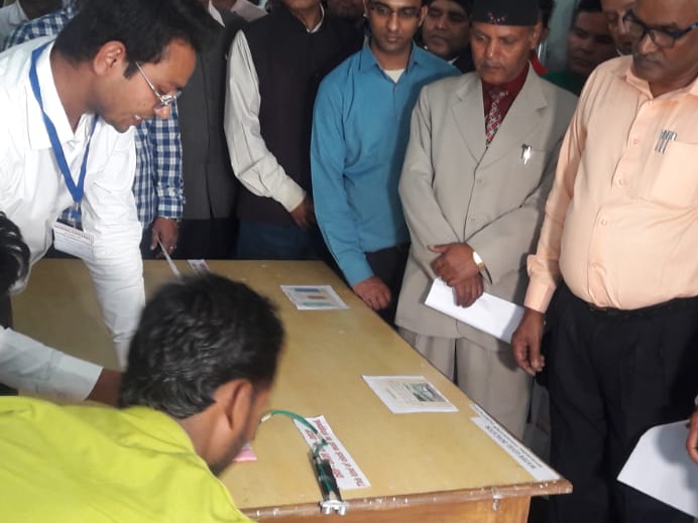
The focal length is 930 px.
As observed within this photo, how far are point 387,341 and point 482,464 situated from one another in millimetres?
646

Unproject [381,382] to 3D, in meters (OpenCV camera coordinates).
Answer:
(0.07, 0.26, 2.01)

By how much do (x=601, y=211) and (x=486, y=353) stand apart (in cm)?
65

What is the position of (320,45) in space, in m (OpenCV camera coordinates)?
(-0.09, -0.71, 3.07)

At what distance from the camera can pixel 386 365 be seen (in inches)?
83.2

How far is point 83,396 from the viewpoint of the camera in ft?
5.86

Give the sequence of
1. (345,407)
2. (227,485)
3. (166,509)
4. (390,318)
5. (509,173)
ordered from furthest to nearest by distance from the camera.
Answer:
(390,318), (509,173), (345,407), (227,485), (166,509)

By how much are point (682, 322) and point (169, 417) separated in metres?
1.31

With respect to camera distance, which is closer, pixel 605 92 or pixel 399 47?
pixel 605 92

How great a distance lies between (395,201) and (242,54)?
0.71 metres

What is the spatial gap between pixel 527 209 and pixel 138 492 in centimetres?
171

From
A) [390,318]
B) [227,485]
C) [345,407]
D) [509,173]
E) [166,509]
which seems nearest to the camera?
[166,509]

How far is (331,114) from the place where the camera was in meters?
2.78

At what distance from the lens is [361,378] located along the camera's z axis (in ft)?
6.65

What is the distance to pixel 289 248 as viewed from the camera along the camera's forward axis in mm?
3134

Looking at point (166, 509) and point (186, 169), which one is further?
point (186, 169)

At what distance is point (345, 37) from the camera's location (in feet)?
10.2

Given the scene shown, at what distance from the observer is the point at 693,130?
193 cm

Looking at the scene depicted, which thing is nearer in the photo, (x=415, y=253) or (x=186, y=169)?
(x=415, y=253)

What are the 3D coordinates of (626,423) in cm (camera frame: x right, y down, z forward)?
(63, 37, 208)

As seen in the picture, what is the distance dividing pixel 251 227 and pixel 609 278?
4.68 ft

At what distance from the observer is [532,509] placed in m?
3.02

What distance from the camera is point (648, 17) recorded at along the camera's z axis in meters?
1.93
